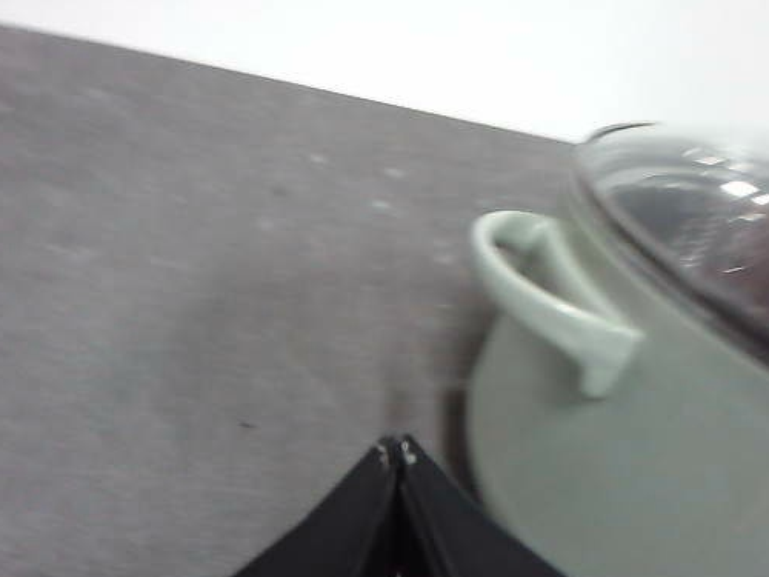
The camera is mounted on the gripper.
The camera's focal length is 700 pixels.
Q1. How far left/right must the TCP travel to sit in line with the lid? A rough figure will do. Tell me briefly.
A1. Just about 7 inches to the right.

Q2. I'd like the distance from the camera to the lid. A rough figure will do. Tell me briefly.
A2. I'd say 13 inches.

